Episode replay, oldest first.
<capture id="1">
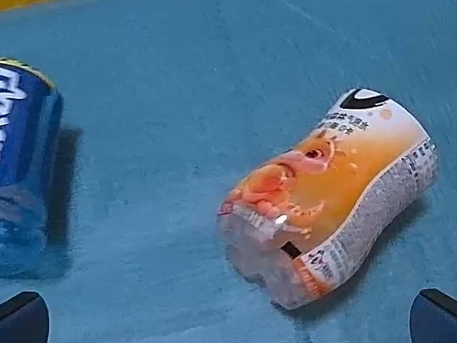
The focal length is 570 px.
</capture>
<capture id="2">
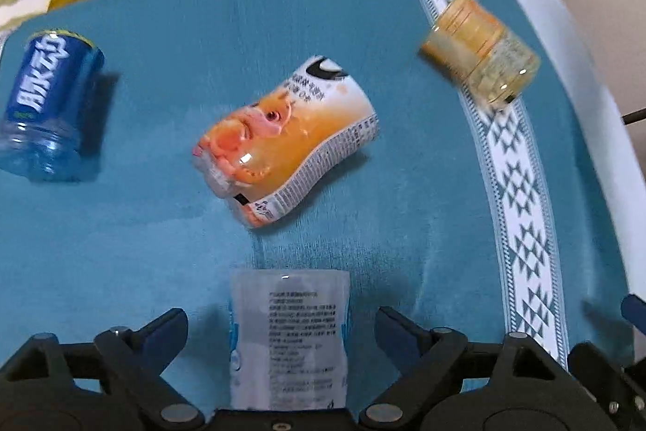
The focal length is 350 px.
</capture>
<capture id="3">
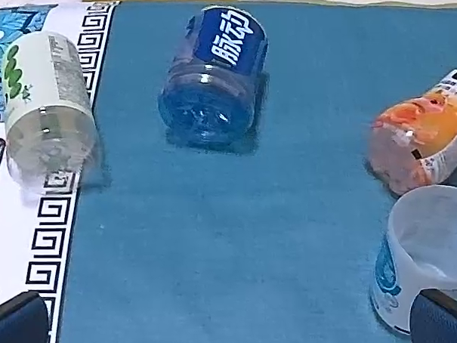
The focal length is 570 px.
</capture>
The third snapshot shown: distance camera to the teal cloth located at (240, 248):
0.35 metres
